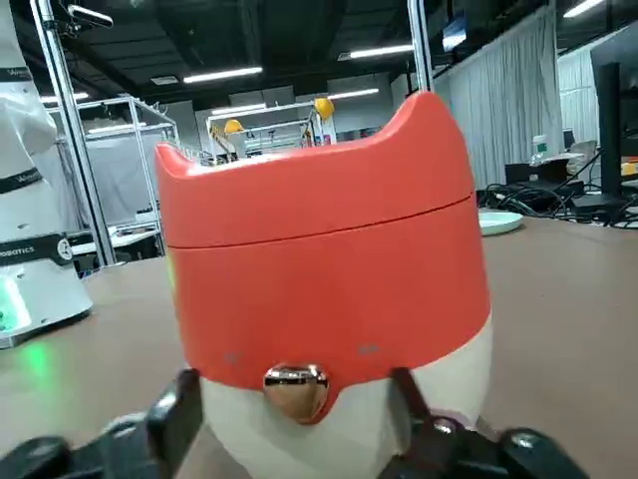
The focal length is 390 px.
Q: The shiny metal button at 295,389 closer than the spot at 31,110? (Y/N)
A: Y.
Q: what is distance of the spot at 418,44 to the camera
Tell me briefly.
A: Approximately 1259mm.
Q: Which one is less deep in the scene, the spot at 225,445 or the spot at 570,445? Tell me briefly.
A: The spot at 225,445.
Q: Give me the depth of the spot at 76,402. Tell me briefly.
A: Roughly 364mm.
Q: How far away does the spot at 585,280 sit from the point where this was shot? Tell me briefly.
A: Approximately 453mm.
